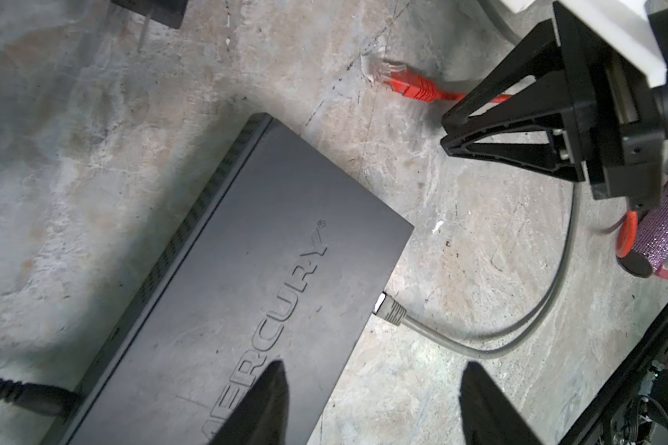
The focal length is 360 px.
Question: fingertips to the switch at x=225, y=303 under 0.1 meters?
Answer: Yes.

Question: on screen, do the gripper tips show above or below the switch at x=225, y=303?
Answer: Below.

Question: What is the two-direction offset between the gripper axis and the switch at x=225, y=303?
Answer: Left 0.061 meters; down 0.027 meters.

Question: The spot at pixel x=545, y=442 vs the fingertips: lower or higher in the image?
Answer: Lower.

